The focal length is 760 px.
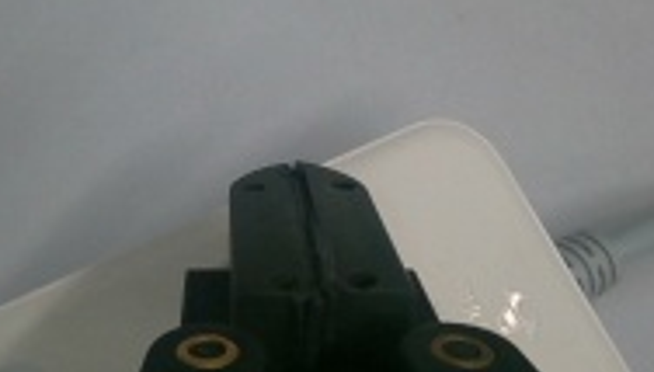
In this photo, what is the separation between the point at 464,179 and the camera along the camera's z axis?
0.432 ft

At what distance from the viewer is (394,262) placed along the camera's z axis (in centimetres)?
8.6

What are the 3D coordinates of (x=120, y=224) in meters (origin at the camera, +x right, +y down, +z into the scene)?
(-0.039, 0.007, 0.137)

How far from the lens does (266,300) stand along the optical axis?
78 millimetres

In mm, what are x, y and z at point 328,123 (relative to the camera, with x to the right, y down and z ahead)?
(0, -13, 158)

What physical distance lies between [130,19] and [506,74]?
0.278 feet

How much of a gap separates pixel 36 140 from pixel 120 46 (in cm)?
2.6

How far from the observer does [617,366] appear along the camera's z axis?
13.0cm

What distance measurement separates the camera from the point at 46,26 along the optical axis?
14.4cm

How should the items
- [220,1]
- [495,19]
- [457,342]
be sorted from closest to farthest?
[457,342], [220,1], [495,19]

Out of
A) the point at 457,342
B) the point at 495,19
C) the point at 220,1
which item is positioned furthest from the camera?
the point at 495,19

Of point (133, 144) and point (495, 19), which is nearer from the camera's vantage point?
point (133, 144)

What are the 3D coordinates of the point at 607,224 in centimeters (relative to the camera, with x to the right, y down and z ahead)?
(6.0, 0.8, 17.4)

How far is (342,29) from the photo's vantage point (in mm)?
167

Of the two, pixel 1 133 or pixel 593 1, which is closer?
pixel 1 133

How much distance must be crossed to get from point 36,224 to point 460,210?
7.5 centimetres

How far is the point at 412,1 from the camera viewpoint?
0.574ft

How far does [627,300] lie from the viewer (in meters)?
0.169

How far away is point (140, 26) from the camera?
15.1 cm

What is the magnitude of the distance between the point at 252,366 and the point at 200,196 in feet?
0.258

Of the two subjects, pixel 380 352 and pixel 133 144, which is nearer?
pixel 380 352

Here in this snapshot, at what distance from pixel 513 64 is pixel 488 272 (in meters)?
0.068

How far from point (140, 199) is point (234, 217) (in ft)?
0.176
